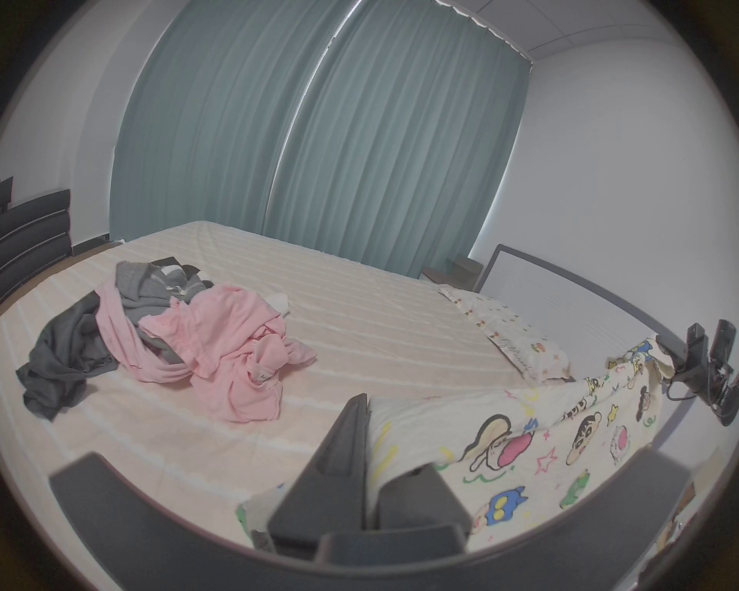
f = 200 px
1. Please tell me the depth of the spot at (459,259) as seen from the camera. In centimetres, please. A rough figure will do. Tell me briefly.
I'd say 162 cm.
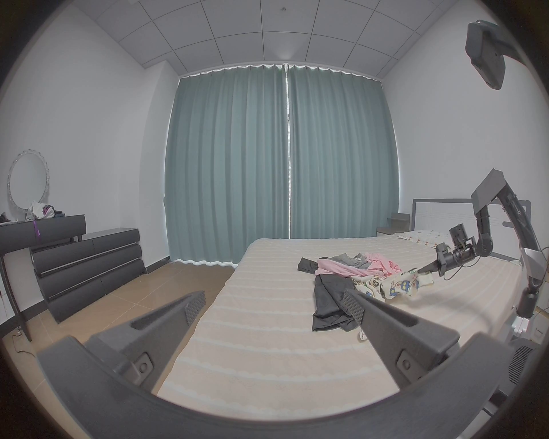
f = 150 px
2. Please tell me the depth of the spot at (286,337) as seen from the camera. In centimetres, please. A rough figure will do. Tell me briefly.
I'd say 33 cm.
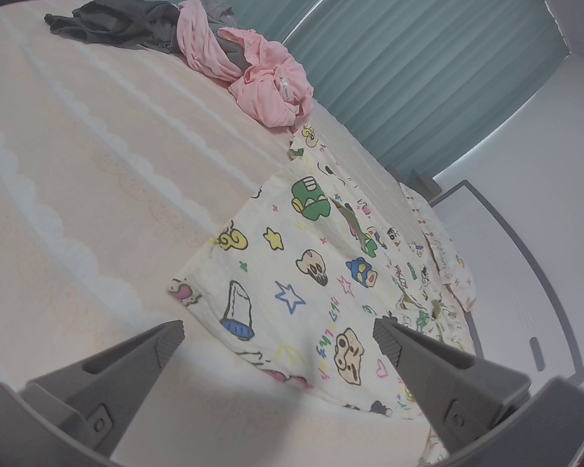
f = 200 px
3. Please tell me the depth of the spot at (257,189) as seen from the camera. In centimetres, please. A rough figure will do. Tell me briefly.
I'd say 20 cm.
